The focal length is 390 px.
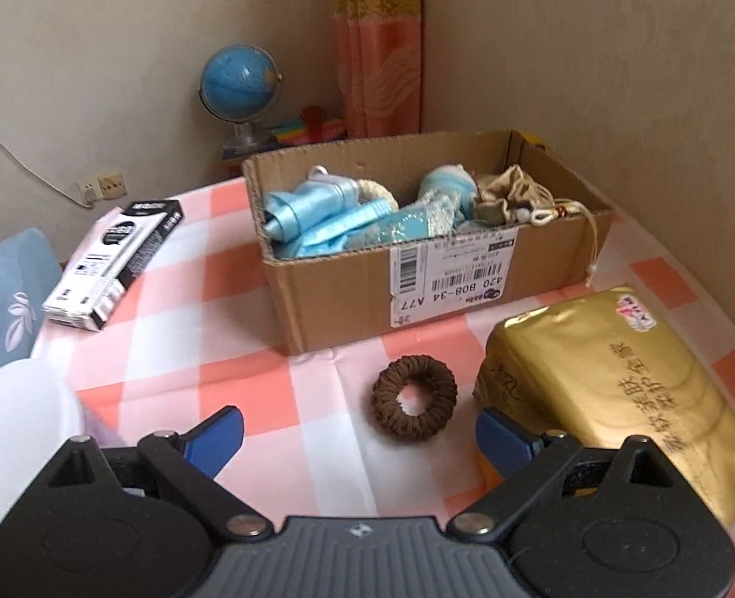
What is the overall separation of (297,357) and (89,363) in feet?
0.508

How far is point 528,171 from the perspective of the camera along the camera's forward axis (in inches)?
11.57

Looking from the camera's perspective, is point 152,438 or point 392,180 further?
point 392,180

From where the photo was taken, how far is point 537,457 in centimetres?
8.0

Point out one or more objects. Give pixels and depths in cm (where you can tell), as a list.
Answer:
- pink-and-white checked cloth (272, 355): 21.9 cm
- beige drawstring pouch (513, 197): 20.7 cm
- brown hair scrunchie (414, 397): 19.6 cm
- white round lid (13, 428)
- gold tissue pack (619, 386): 12.5 cm
- black-and-white carton (116, 267): 26.1 cm

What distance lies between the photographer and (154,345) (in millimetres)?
228

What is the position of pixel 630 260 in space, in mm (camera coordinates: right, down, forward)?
(225, -36, 275)

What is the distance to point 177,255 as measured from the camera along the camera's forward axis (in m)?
0.297

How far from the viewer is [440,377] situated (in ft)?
0.624

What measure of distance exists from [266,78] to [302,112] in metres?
0.234

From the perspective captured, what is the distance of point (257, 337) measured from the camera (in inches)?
9.04

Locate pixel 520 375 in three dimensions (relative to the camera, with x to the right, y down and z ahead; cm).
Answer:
(6.1, 3.0, 14.2)

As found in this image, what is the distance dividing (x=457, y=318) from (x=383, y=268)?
0.072 m

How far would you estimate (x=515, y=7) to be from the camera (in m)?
0.393

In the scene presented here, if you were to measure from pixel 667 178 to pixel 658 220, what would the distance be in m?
0.046

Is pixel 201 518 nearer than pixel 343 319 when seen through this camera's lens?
Yes

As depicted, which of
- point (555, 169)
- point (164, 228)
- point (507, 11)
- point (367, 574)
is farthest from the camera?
point (507, 11)

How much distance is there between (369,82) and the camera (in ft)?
2.269
